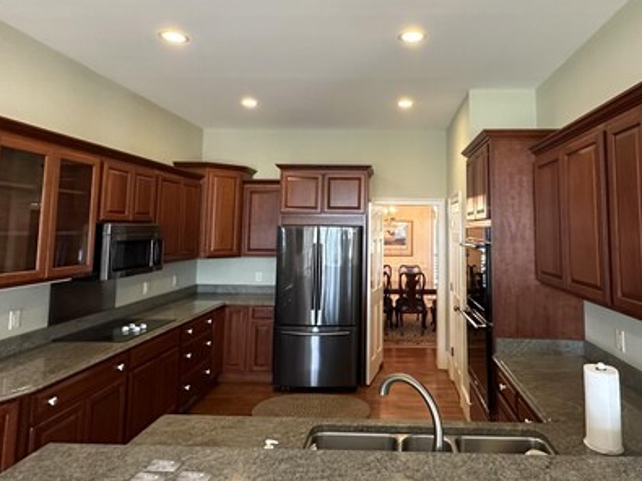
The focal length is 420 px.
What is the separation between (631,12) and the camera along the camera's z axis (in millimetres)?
1925

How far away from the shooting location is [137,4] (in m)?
2.45

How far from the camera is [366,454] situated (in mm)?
1371

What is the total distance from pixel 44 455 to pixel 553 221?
249 cm

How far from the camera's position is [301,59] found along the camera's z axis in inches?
123

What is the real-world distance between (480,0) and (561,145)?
936mm

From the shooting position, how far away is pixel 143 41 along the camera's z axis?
2998 mm

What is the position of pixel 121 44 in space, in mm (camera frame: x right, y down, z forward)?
(-1394, -1414, 3085)

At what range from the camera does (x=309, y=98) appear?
4.15m

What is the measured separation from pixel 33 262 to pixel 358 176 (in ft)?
9.65

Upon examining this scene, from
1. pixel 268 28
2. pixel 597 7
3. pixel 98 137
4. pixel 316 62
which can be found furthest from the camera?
pixel 98 137

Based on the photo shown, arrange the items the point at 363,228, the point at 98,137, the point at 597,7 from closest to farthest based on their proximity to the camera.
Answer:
the point at 597,7 < the point at 98,137 < the point at 363,228

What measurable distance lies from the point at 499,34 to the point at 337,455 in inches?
98.9

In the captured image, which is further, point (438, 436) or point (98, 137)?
point (98, 137)

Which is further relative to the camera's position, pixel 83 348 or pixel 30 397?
pixel 83 348

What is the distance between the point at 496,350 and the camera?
9.47 ft

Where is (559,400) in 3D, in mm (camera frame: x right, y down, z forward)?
(1214, 798, 2077)

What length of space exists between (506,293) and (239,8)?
2.51m

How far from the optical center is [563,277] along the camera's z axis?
2.24 meters

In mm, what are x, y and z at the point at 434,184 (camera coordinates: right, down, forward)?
(1536, -758, 5372)

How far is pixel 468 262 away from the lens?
3.52 metres

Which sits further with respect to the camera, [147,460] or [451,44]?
[451,44]

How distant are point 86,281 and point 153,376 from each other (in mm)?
944
